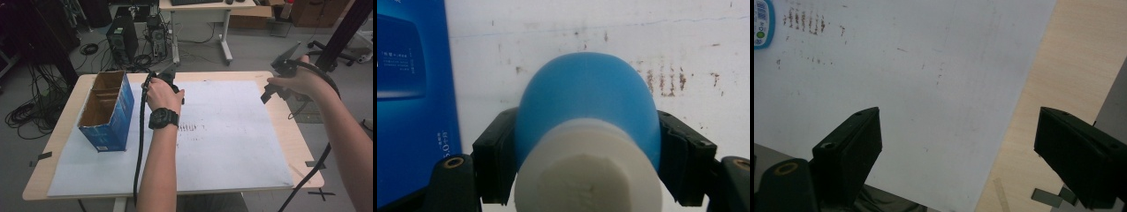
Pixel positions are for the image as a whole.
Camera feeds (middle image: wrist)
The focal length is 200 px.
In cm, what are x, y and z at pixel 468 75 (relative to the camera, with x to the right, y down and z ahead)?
(-11.2, -3.6, 23.5)

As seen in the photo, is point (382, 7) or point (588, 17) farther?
point (588, 17)

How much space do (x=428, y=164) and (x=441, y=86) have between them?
0.08 m

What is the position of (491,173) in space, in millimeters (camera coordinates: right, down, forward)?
(-26, 24, 72)

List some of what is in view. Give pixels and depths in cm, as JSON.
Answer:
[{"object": "white-covered worktop", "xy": [607, 33], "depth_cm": 21.5}]

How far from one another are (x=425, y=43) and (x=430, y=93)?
0.05 metres

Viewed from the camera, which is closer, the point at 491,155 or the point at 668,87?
the point at 491,155

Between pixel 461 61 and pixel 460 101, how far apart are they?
47mm

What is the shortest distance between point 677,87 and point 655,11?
3.28 inches

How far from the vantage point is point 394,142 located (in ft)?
0.53

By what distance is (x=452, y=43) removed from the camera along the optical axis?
230mm

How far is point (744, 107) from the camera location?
215mm

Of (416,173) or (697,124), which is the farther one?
(697,124)

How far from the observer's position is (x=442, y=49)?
0.717 ft

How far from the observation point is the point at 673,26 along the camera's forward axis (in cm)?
20.8

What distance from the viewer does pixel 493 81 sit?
234mm

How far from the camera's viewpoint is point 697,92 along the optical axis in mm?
216

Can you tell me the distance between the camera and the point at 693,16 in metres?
0.20
